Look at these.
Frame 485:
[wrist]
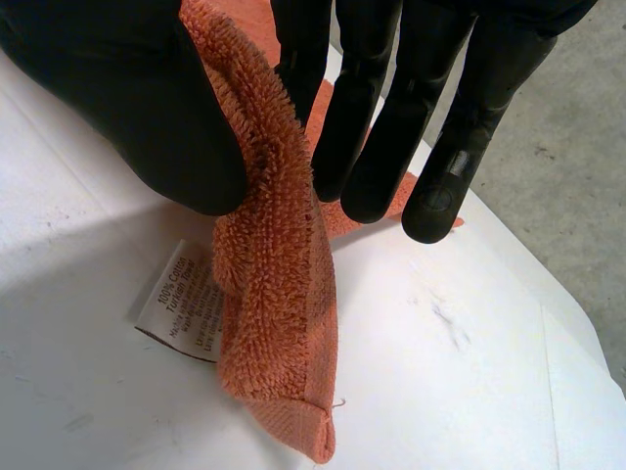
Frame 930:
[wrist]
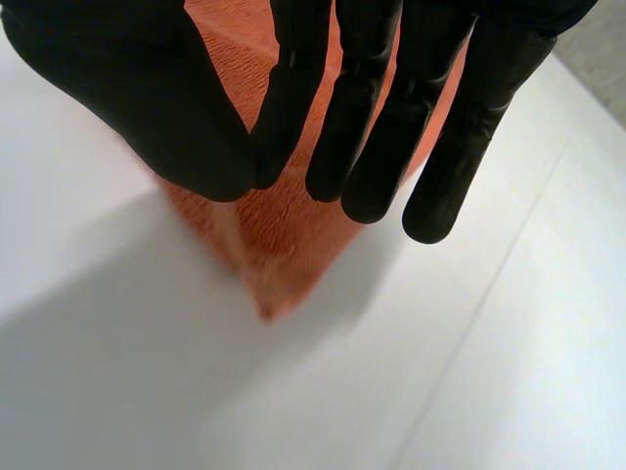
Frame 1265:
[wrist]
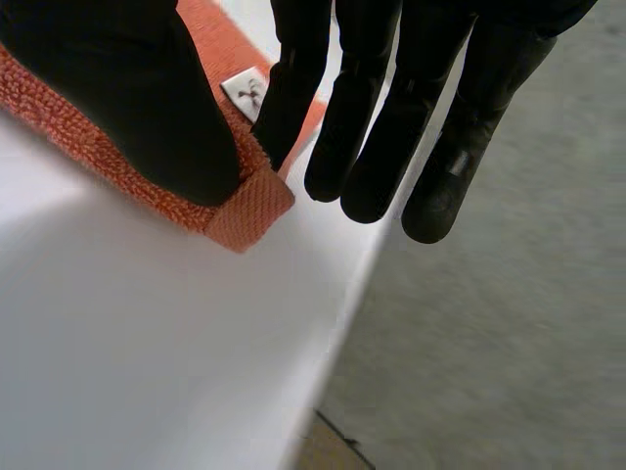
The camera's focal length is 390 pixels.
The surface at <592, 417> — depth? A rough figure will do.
The depth is 72cm.
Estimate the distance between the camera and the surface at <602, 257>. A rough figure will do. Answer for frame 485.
I'd estimate 55cm.
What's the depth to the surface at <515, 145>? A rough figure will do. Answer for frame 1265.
Depth: 57cm.
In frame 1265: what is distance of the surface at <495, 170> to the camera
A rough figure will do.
Close to 59cm.
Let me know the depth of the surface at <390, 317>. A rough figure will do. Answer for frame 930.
Estimated at 19cm.
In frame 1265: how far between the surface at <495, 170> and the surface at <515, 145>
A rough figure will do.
Looks like 5cm.
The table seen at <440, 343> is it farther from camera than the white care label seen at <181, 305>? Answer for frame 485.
yes
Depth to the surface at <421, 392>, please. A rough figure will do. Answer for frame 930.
Maybe 18cm.
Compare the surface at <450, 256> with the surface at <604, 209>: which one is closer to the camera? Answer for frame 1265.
It's the surface at <604, 209>.
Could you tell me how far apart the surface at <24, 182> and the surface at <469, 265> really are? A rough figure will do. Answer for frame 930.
They're about 22cm apart.
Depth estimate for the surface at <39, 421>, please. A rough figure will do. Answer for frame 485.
Depth: 11cm.
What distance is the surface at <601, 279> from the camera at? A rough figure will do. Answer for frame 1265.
Looks like 61cm.
